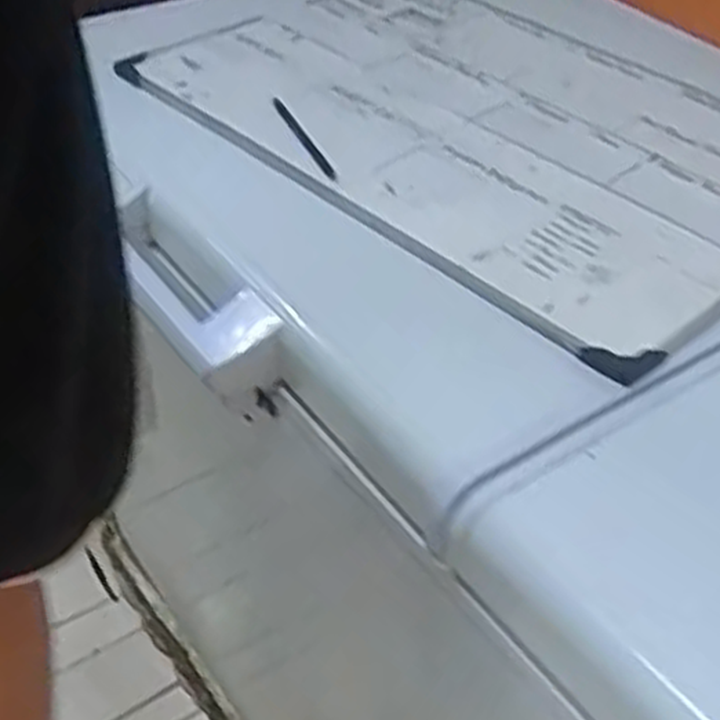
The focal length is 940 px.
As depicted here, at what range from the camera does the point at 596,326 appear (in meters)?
0.626

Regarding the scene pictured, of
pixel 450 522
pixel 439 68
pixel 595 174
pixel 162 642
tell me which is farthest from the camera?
pixel 162 642

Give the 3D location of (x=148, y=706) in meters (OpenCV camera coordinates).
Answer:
(-0.301, 0.494, 1.327)

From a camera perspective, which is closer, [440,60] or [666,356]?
[666,356]

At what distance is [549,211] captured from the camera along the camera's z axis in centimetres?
73.9

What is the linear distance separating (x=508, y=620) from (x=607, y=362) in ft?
0.613

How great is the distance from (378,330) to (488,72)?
0.365 meters

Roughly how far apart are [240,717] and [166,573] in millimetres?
232

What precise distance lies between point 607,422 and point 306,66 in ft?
1.624

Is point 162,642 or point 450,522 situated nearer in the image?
point 450,522

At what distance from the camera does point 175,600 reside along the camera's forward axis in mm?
1362

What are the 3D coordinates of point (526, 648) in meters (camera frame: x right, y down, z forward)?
(0.095, 0.165, 0.525)

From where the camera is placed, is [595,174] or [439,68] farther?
[439,68]

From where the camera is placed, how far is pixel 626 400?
1.938ft

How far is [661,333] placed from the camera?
0.620 metres

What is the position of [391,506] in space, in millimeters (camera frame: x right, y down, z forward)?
(20, 96, 610)

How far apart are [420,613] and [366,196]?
418 millimetres

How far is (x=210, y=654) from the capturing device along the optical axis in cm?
131.7

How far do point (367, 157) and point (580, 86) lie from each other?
0.241 meters

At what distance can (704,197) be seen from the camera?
29.81 inches

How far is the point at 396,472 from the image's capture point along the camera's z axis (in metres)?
0.590

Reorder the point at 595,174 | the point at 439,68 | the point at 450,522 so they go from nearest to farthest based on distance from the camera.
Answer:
the point at 450,522
the point at 595,174
the point at 439,68

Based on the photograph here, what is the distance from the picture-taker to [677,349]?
612mm
